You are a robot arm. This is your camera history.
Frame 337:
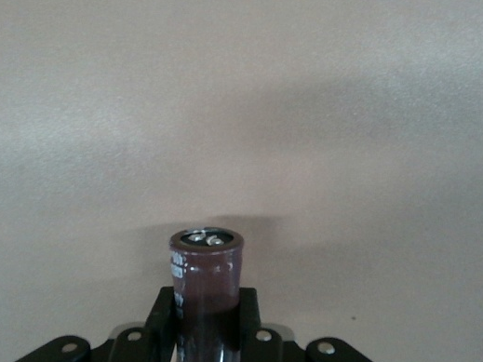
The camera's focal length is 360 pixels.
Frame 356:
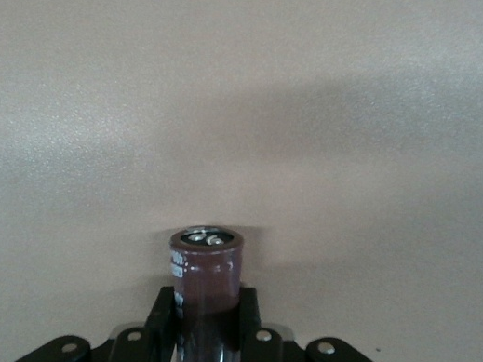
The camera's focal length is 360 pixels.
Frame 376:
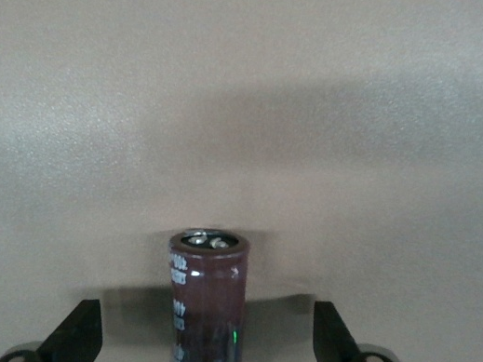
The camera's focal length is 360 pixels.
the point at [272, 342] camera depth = 15.5 cm
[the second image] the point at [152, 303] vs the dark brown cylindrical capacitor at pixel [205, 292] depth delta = 3.2 cm
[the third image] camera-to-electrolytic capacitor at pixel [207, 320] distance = 12.1 cm
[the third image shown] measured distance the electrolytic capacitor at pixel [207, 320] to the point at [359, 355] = 5.0 cm
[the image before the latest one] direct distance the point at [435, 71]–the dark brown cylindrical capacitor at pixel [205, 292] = 12.7 cm
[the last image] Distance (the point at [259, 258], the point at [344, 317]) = 4.5 cm
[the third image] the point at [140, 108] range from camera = 13.9 cm
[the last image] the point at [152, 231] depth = 14.6 cm
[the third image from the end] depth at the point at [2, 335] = 18.8 cm
